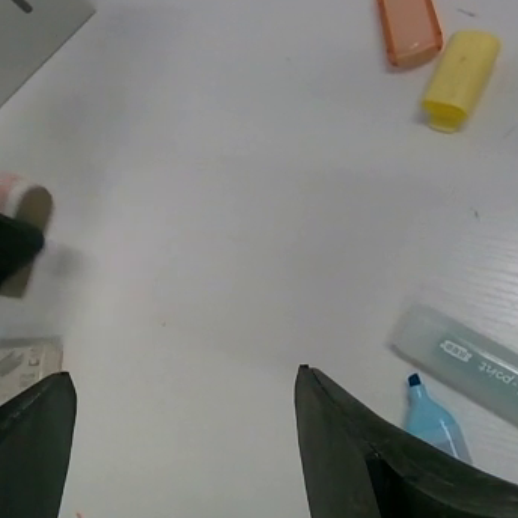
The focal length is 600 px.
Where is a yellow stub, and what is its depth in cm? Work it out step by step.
Location: (461, 80)
Edge pixels: (435, 67), (484, 90)
Size in pixels = √((484 − 435)² + (90 − 67)²) = 54 px
True size ≈ 2.5 cm
Distance from the camera = focal length × true size / size in pixels = 600 × 2.5 / 54 = 27.8 cm
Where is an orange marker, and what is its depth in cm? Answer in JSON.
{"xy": [401, 3], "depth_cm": 30.1}
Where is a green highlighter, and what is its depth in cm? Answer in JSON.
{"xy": [511, 378], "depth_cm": 24.1}
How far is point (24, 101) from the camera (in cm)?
42.2
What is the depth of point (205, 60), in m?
0.36
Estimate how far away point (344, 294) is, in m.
0.29
